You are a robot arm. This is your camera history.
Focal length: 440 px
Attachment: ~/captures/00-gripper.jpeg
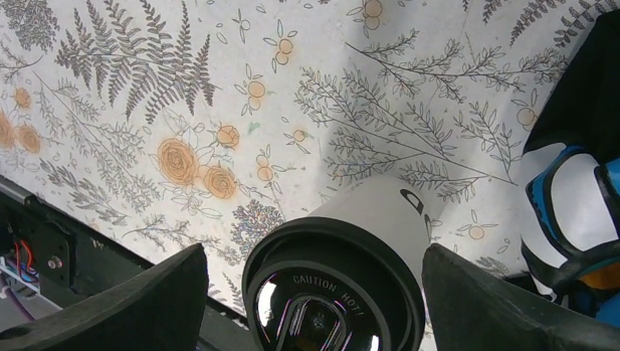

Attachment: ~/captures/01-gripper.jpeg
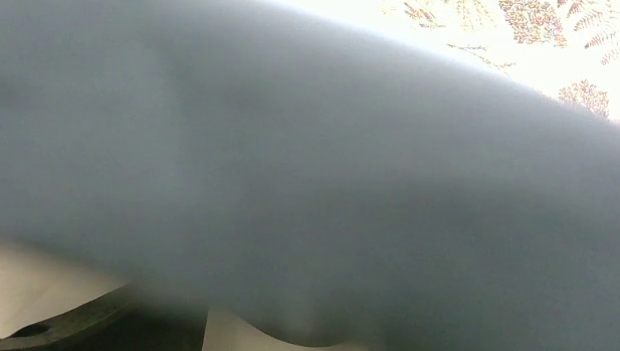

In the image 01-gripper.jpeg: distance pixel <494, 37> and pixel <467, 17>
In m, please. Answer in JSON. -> {"estimate_m": 0.029}
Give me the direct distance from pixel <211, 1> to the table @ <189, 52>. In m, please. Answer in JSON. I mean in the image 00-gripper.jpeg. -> {"estimate_m": 0.040}
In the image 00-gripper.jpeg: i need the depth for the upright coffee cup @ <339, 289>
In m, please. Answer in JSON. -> {"estimate_m": 0.177}
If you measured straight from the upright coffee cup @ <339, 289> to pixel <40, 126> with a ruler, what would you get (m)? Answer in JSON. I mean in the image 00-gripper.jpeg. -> {"estimate_m": 0.358}
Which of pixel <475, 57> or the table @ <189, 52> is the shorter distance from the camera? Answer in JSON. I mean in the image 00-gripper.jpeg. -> {"estimate": "pixel <475, 57>"}
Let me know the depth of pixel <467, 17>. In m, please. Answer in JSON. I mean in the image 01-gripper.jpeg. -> {"estimate_m": 0.365}
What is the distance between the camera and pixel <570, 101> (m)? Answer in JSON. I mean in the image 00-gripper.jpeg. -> {"estimate_m": 0.218}
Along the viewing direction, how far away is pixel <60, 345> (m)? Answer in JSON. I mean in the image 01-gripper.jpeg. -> {"estimate_m": 0.067}
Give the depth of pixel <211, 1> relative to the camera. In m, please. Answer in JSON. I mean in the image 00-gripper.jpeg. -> {"estimate_m": 0.295}
